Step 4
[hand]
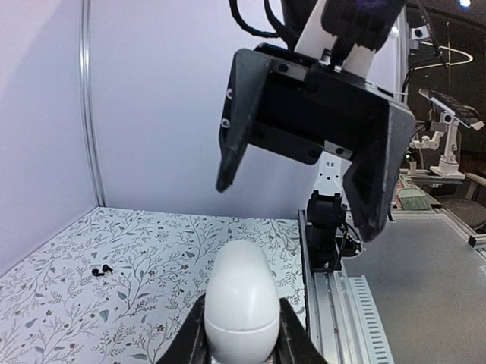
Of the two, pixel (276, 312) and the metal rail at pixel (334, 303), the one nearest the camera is pixel (276, 312).
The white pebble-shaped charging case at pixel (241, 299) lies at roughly 0.069 m from the camera.
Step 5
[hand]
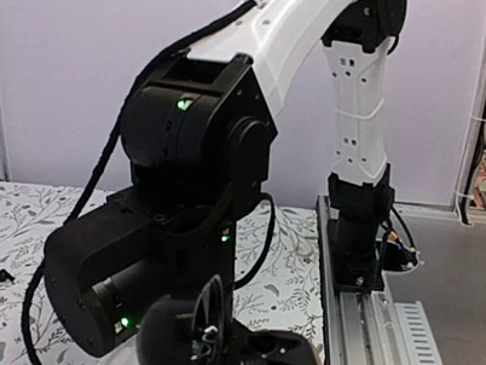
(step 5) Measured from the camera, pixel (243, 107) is 0.223 m away.
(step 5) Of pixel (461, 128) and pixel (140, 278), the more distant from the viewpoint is pixel (461, 128).
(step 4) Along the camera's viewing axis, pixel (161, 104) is 0.764 m out.
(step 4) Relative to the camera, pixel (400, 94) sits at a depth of 0.625 m.
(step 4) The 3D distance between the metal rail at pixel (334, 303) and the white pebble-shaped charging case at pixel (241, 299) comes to 0.431 m.
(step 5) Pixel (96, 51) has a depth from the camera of 0.756 m.
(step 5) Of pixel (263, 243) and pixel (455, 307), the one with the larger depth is pixel (263, 243).
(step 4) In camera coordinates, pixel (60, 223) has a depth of 0.690 m.
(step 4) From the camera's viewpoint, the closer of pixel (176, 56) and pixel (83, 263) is pixel (83, 263).
